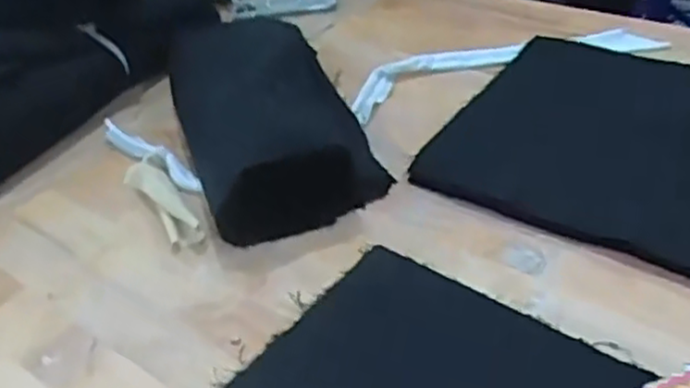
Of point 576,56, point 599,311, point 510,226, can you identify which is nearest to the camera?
point 599,311

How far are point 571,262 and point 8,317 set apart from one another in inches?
18.67

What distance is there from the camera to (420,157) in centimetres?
72.9

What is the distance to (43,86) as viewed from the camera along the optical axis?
2.932 ft

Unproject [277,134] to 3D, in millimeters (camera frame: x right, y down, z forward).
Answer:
(-61, -54, 659)

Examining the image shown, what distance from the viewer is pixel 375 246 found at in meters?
0.635

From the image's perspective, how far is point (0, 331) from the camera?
1.986 feet

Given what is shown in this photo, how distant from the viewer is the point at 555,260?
606 millimetres

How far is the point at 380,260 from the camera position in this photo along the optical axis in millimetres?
624

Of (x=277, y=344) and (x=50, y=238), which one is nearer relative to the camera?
(x=277, y=344)

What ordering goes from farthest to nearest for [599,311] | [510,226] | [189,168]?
[189,168] > [510,226] > [599,311]

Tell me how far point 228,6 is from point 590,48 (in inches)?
22.27

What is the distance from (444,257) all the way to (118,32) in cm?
59.1

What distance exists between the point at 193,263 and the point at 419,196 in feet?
0.721

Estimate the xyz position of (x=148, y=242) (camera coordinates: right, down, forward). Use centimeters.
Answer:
(-18.3, 4.5, 68.2)

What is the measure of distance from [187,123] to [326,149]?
237 millimetres

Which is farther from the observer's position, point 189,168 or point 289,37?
point 289,37

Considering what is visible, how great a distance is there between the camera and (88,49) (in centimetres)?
90.8

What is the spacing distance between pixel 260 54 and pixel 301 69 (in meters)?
0.069

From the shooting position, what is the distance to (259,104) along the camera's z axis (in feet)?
2.427

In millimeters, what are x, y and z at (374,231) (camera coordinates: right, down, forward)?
(26, 33, 650)

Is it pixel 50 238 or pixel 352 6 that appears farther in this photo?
pixel 352 6

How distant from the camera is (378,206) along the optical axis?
0.679 m
